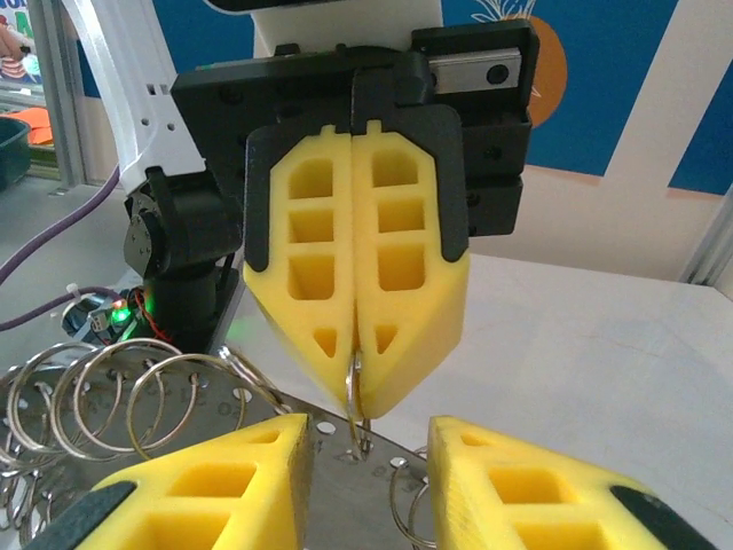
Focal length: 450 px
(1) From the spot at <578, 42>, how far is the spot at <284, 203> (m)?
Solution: 0.651 meters
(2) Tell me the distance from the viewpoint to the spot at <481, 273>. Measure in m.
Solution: 0.625 meters
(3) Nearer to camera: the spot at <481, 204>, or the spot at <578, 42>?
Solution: the spot at <481, 204>
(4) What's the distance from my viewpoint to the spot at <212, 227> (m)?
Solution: 0.354 meters
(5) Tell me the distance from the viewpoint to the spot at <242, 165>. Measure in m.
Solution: 0.140 meters
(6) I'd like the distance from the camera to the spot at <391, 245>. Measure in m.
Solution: 0.097 meters
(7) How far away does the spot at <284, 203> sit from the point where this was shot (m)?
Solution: 0.103 meters
